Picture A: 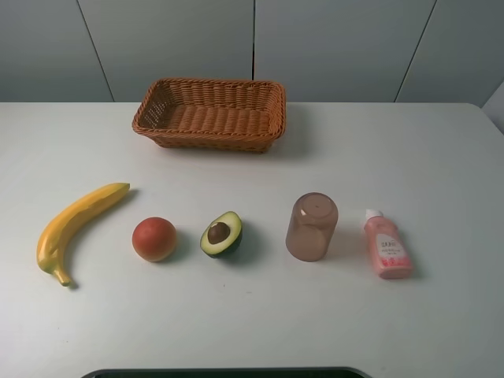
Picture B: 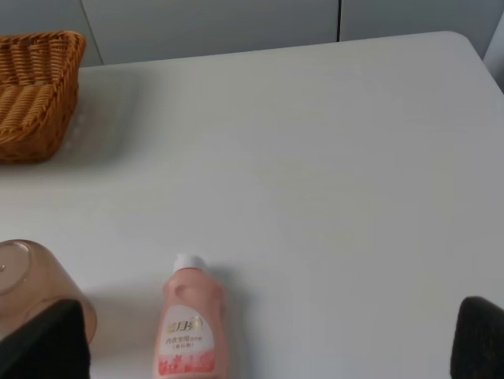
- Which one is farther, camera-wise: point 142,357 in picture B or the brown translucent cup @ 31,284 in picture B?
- point 142,357 in picture B
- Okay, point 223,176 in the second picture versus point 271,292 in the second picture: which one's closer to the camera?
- point 271,292 in the second picture
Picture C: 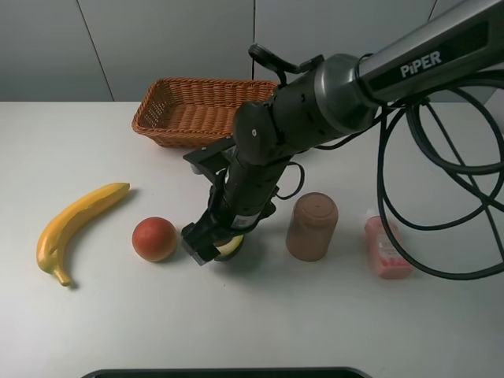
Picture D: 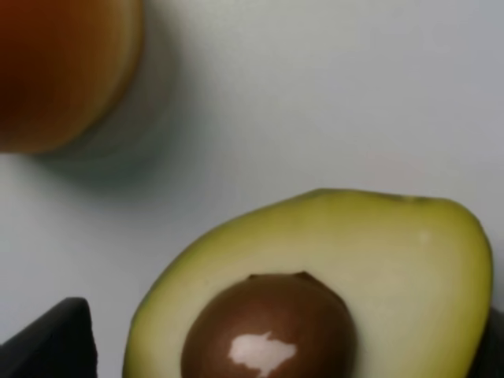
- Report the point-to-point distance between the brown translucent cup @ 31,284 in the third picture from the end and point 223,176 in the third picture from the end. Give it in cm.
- 23.3 cm
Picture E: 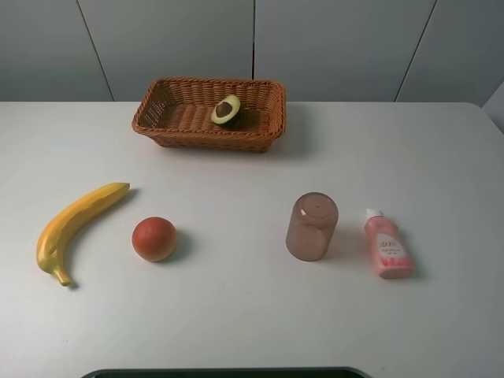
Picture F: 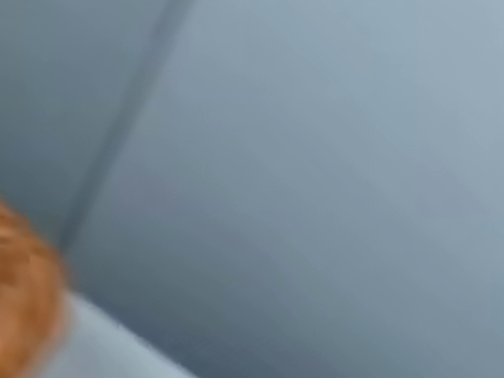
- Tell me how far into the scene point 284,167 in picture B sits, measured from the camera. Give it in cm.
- 51.8 cm
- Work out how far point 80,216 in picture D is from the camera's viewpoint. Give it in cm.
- 16.1 cm
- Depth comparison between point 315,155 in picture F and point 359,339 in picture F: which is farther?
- point 359,339 in picture F
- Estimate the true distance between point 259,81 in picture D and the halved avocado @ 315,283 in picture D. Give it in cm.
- 6.7 cm
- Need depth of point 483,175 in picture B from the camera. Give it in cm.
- 49.4 cm
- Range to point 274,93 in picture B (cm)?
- 60.5 cm
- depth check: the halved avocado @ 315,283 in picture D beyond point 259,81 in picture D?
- no
